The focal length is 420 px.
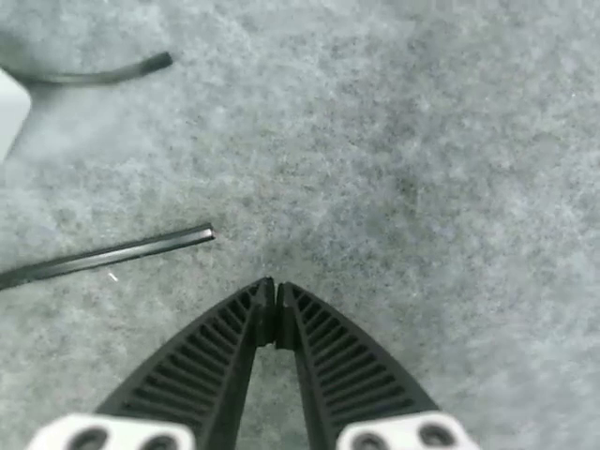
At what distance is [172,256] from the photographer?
137 millimetres

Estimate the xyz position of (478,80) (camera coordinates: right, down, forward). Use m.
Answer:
(0.061, -0.053, 0.154)

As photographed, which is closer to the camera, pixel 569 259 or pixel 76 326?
pixel 76 326

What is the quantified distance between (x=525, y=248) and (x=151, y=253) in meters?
0.13

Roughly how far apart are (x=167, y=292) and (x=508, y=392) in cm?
12.0

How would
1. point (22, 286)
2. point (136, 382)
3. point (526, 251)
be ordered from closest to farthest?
point (136, 382), point (22, 286), point (526, 251)

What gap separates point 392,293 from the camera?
0.472ft

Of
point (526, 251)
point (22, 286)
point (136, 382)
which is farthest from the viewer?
point (526, 251)

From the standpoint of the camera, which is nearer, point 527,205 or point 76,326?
point 76,326

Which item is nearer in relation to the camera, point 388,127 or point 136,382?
point 136,382

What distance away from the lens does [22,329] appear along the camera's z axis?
129mm

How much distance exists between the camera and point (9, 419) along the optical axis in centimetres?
12.6

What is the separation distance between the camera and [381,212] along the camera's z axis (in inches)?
5.74

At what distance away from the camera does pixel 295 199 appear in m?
0.14

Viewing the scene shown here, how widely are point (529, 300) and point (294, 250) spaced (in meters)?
0.09

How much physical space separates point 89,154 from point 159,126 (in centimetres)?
2.4

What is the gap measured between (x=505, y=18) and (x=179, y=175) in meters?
0.13

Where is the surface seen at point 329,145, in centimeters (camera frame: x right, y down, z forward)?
(0.7, -2.8, 14.6)

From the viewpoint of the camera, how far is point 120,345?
0.13 meters

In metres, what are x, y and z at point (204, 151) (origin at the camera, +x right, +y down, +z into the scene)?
(-0.035, -0.025, 0.141)

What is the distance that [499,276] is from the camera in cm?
14.9

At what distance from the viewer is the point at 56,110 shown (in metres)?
0.14

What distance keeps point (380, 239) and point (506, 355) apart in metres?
0.06
